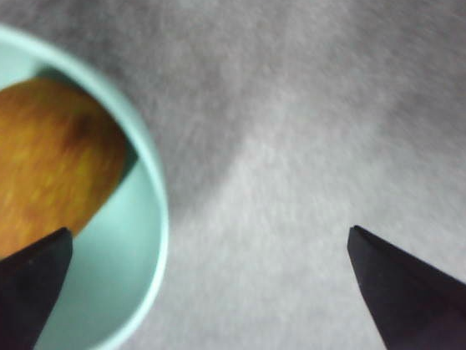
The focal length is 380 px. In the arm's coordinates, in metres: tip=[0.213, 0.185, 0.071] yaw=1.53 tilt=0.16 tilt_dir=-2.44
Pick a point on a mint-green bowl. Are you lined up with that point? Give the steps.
Mint-green bowl: at (116, 268)
Going straight down, the gripper lands at: (223, 186)
Gap right in the picture: about -0.043 m
Gap up in the picture: about -0.032 m
Picture right, in the arm's axes = (cos(yaw), sin(yaw)) = (cos(1.53), sin(1.53)) = (0.041, 0.999)
Picture up, in the arm's axes = (-sin(yaw), cos(yaw)) = (-0.999, 0.041)
Move = gap right * picture right + gap up * picture up = -0.043 * (0.041, 0.999) + (-0.032) * (-0.999, 0.041) = (0.030, -0.044) m
Goal = tip + move = (0.213, 0.185) + (0.030, -0.044) = (0.243, 0.141) m
Length of the move = sqrt(0.030^2 + (-0.044)^2) = 0.053 m
Lined up (within 0.02 m)? 0.053 >= 0.02, so no
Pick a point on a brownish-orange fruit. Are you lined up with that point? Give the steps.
Brownish-orange fruit: at (37, 158)
Going straight down, the gripper lands at: (223, 186)
Gap right in the picture: about -0.058 m
Gap up in the picture: about 0.024 m
Picture right, in the arm's axes = (cos(yaw), sin(yaw)) = (cos(1.53), sin(1.53)) = (0.041, 0.999)
Picture up, in the arm's axes = (-sin(yaw), cos(yaw)) = (-0.999, 0.041)
Move = gap right * picture right + gap up * picture up = -0.058 * (0.041, 0.999) + 0.024 * (-0.999, 0.041) = (-0.026, -0.057) m
Goal = tip + move = (0.213, 0.185) + (-0.026, -0.057) = (0.187, 0.128) m
Length of the move = sqrt((-0.026)^2 + (-0.057)^2) = 0.063 m
Lined up (within 0.02 m)? 0.063 >= 0.02, so no
